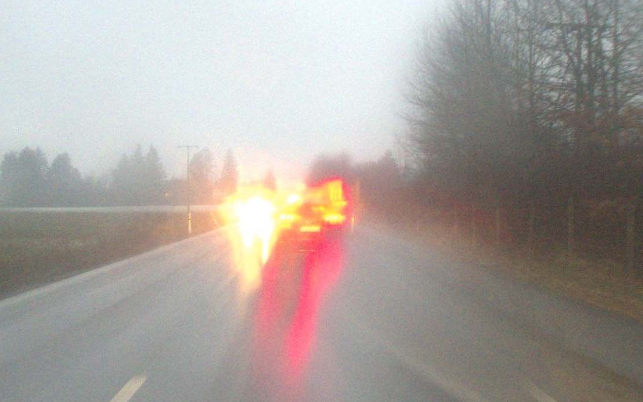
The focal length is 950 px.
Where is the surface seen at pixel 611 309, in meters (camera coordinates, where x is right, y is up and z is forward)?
(5.17, -1.83, 16.85)

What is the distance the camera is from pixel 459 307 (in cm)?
1530

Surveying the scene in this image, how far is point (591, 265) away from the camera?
2652 centimetres

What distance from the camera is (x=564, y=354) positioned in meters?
10.7

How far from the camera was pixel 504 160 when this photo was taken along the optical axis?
114ft

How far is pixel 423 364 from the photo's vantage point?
9.15 m

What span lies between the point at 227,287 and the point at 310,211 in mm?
6518

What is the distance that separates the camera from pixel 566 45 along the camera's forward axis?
25.8 meters

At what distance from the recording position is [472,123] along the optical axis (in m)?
38.1

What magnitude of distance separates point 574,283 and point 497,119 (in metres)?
16.7

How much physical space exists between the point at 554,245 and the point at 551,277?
27.2ft

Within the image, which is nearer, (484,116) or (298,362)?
(298,362)

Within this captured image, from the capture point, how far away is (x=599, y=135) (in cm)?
2184

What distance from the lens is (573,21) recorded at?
71.0 feet

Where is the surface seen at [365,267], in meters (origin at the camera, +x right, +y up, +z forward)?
(1.09, -1.56, 23.38)

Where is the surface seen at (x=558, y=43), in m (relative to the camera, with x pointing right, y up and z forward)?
(7.00, 4.43, 27.96)

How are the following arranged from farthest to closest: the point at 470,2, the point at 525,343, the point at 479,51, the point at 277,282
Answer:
the point at 470,2, the point at 479,51, the point at 277,282, the point at 525,343

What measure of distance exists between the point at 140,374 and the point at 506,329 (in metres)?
5.87

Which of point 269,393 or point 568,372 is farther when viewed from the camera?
point 568,372

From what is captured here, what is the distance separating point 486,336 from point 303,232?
494 inches

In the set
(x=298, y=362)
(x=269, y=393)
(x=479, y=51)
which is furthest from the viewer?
(x=479, y=51)

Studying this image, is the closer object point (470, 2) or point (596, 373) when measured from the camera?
point (596, 373)

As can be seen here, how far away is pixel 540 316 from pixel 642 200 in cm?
1235
